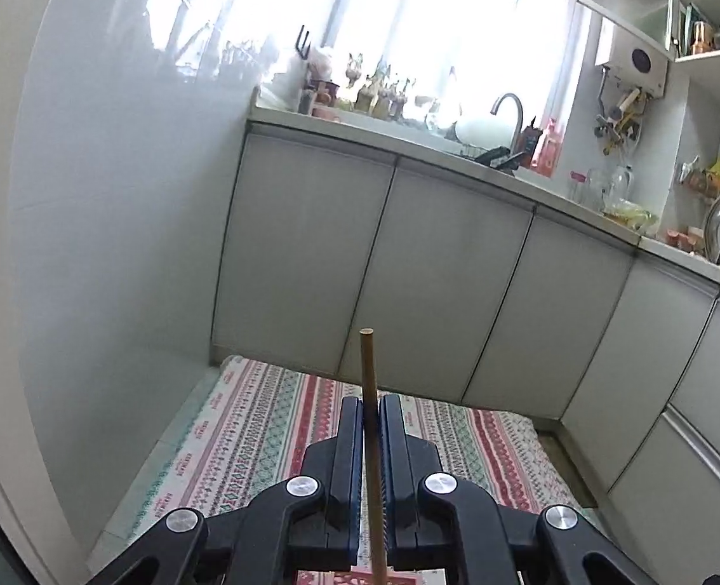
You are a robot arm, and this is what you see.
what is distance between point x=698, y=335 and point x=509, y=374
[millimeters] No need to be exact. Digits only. 616
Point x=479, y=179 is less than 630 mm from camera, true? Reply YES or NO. NO.
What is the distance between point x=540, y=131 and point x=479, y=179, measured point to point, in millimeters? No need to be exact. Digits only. 773
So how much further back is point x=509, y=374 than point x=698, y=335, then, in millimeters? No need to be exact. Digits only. 462
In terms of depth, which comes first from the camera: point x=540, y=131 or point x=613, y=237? point x=613, y=237
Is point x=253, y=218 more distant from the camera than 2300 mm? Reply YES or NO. NO.
